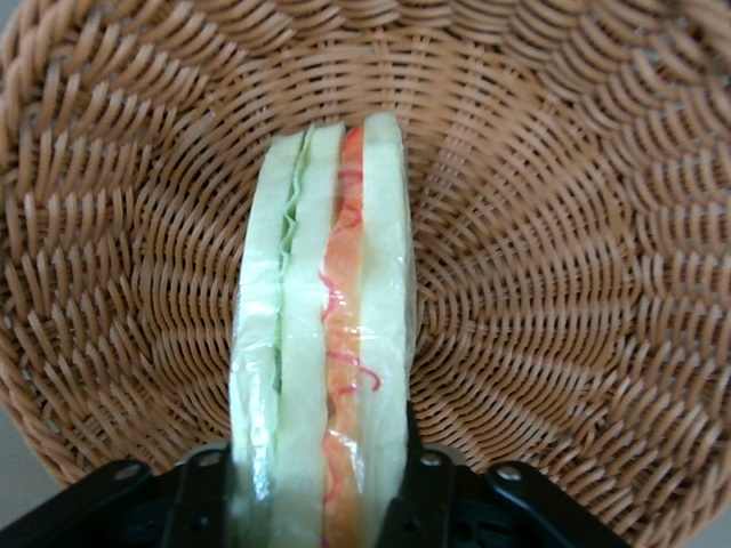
[INFO] true distance the sandwich at (326, 287) to pixel (265, 185): 4 cm
[INFO] pixel (265, 185) camera range: 14 cm
[INFO] the sandwich at (326, 287) z-depth: 12 cm
[INFO] range pixel (340, 472) to the basket weave at (548, 228): 12 cm
[INFO] lens-to-pixel (432, 472) distance: 11 cm
[INFO] distance camera to the basket weave at (548, 228): 18 cm
[INFO] camera-to-pixel (283, 271) distance: 12 cm
